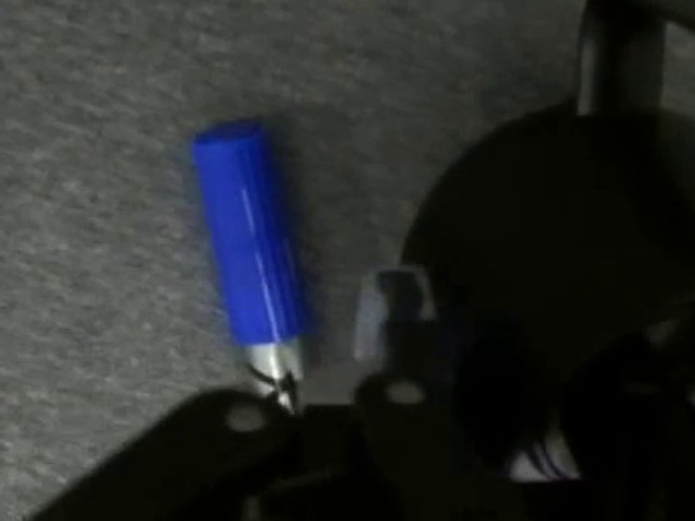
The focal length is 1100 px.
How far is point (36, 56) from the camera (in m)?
0.23
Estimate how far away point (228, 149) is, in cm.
22.6
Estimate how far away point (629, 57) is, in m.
0.20
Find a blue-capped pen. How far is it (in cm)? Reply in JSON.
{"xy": [242, 197], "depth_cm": 22.9}
